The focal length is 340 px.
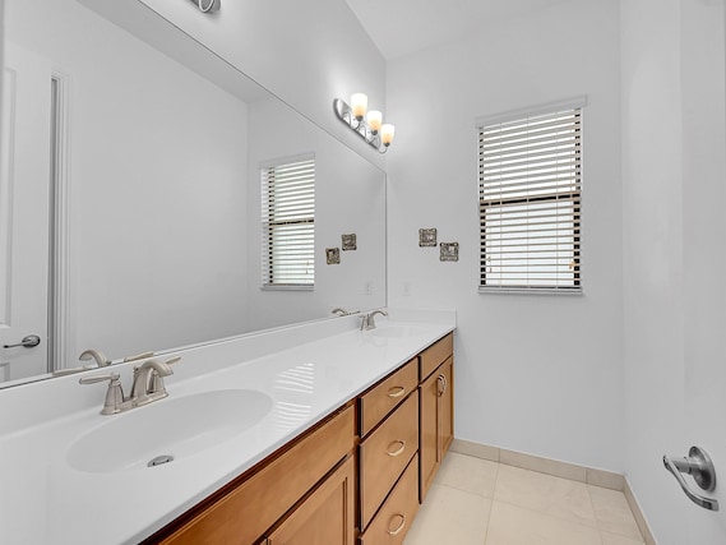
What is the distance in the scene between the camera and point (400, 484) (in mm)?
1339

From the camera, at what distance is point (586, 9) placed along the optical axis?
1843 millimetres

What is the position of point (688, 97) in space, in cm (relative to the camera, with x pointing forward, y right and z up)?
(53, 53, 28)

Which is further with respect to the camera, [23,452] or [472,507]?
[472,507]

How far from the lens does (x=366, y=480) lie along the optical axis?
108cm

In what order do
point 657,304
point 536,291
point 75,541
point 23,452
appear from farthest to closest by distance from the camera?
point 536,291 → point 657,304 → point 23,452 → point 75,541

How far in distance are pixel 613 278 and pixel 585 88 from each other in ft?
3.51

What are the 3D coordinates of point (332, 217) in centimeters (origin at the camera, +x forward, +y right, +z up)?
(189, -16, 30)

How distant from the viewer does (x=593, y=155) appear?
5.95ft

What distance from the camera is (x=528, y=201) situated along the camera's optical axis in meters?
1.97

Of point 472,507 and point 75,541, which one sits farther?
point 472,507

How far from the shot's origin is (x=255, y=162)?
1376 mm

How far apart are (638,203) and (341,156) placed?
1.52m

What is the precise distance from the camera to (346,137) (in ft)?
6.79

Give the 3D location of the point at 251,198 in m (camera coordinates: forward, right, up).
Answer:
(1.36, -0.43, 0.29)

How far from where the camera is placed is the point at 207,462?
0.62m

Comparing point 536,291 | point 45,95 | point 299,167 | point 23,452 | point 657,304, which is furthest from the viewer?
point 536,291

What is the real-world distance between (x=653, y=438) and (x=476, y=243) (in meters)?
1.26

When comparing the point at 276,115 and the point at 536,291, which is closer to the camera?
the point at 276,115

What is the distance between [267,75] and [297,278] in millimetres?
899

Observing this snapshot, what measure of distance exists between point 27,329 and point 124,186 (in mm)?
409

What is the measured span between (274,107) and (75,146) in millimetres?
831

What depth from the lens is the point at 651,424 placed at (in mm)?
1372
